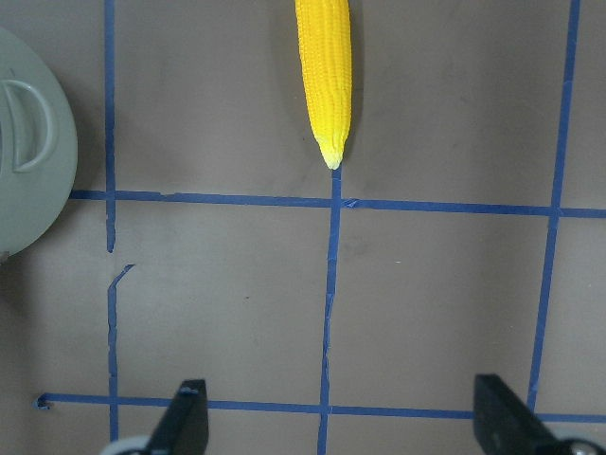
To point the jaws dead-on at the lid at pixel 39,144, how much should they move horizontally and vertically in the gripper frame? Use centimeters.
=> 23.6 cm to the left, then 10.6 cm up
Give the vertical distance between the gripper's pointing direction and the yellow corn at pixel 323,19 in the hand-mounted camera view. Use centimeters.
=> 22.5 cm up
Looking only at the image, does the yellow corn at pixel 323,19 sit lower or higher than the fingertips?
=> higher
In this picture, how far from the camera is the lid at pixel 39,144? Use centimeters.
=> 36.7 cm
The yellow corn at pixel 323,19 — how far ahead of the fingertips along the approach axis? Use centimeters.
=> 27.1 cm
